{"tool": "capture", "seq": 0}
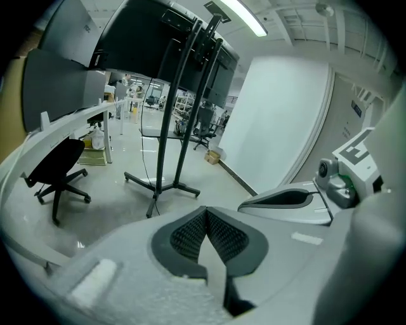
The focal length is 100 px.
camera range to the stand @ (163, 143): 63 centimetres
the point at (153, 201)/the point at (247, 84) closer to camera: The point at (153, 201)
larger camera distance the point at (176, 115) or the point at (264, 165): The point at (176, 115)
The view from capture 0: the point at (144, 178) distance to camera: 103 centimetres
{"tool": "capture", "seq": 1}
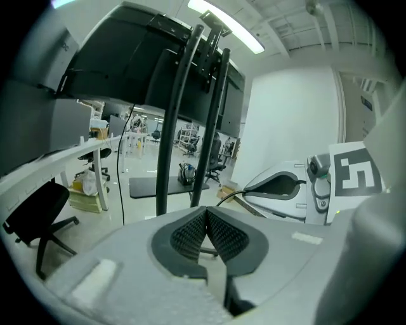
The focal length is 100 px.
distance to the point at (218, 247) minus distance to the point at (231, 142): -485 centimetres
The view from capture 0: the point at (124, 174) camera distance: 83 centimetres
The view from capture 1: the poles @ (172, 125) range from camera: 32 centimetres
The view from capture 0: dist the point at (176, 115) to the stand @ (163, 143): 477 centimetres
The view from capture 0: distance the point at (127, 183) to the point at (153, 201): 44 centimetres
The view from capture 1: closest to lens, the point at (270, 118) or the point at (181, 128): The point at (270, 118)
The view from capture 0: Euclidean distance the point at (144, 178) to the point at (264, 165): 165 centimetres
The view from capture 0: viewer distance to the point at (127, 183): 86 centimetres
